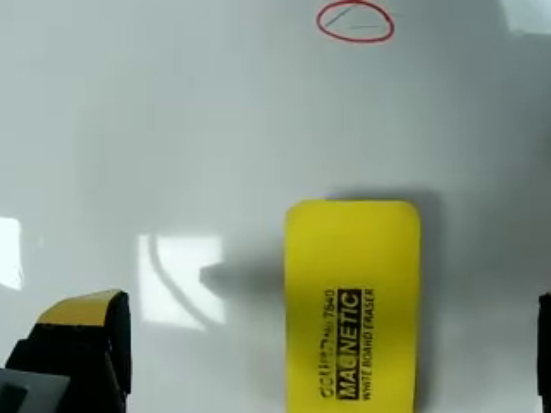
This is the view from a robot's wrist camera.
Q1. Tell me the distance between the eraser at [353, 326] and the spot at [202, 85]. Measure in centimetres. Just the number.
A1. 13.0

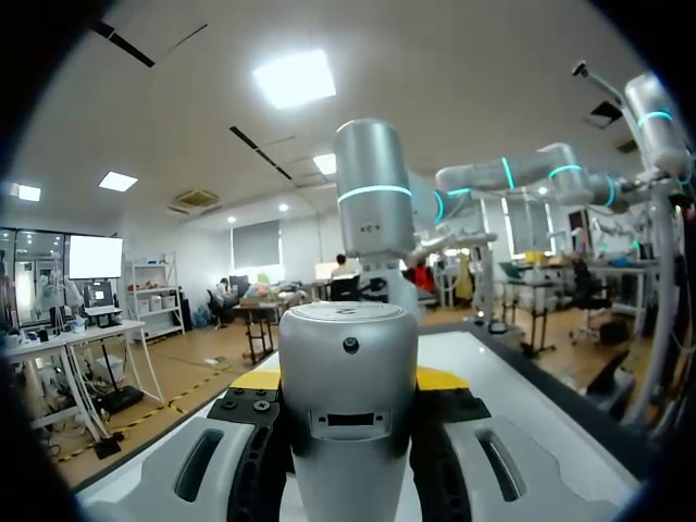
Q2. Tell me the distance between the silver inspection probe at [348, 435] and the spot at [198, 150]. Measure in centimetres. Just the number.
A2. 315.5

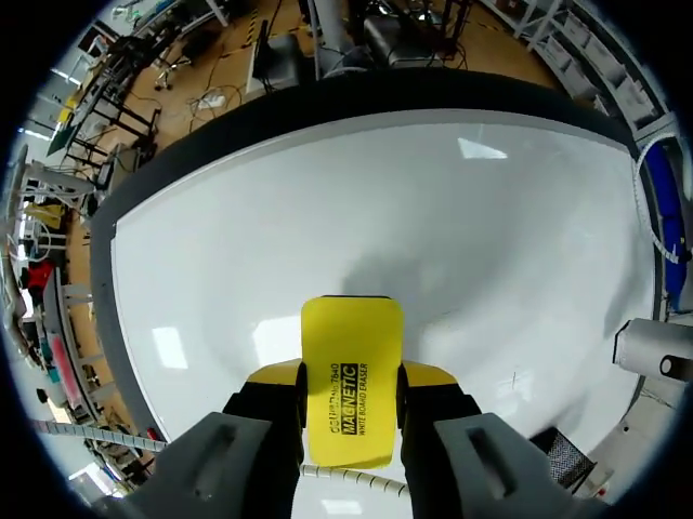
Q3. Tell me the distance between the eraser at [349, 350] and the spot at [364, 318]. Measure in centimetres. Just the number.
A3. 1.6

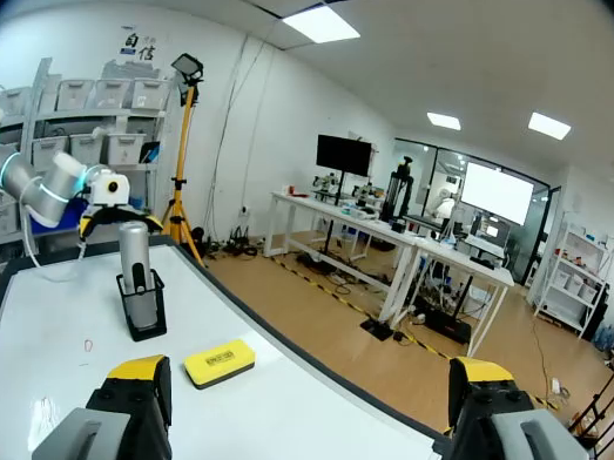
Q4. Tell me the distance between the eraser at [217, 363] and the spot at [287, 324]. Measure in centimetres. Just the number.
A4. 145.8

